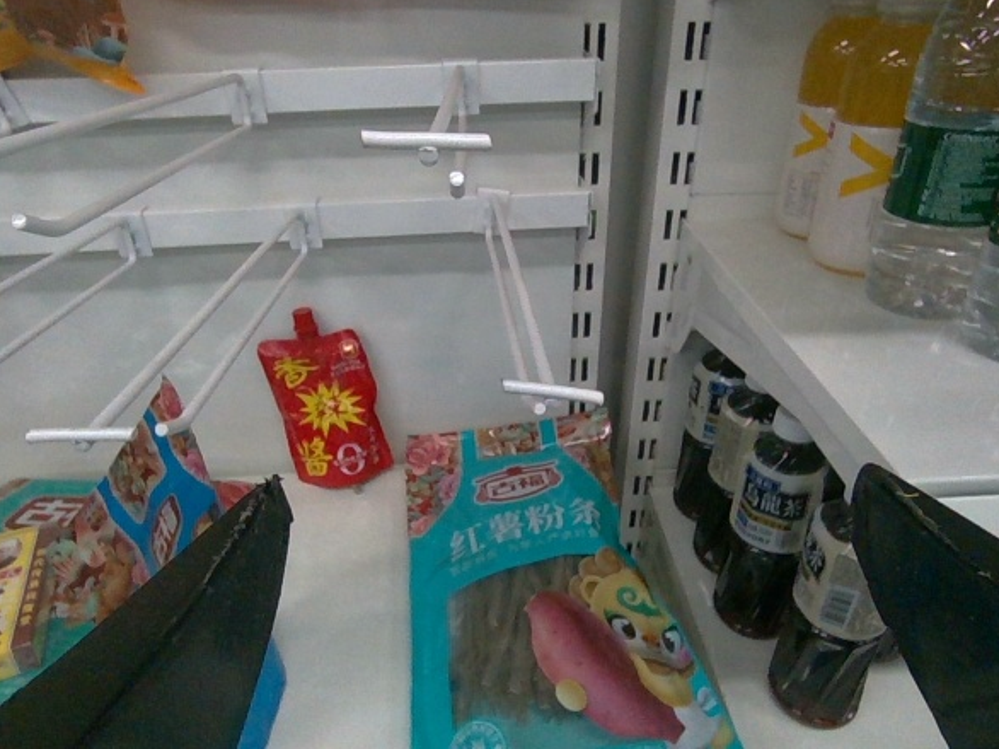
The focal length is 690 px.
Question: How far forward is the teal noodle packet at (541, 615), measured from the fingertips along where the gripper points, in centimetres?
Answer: 23.8

